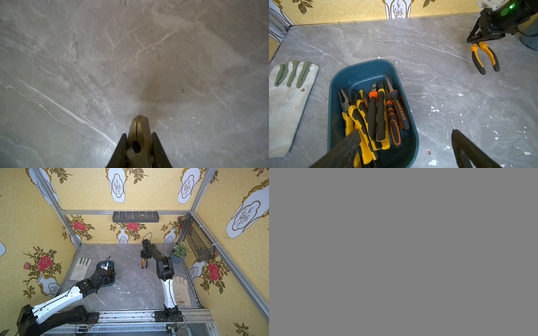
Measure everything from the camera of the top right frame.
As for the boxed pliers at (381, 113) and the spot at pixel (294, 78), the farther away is the spot at pixel (294, 78).
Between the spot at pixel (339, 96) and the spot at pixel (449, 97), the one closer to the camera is the spot at pixel (339, 96).
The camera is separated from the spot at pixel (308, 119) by 0.250 m.
